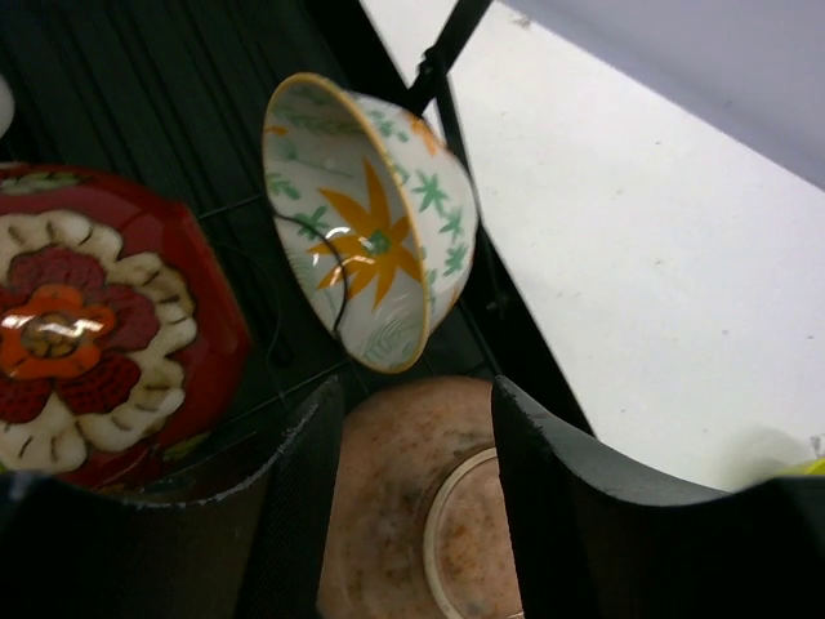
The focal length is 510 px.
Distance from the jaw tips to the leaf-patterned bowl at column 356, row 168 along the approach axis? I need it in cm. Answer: Approximately 10.9 cm
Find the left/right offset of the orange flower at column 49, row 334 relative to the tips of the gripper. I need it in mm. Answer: 88 mm to the left
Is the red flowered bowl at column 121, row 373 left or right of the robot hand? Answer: Left
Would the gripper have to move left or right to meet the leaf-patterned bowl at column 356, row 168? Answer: Left
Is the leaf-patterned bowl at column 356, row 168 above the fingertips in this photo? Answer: Yes
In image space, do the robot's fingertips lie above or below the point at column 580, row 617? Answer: Above
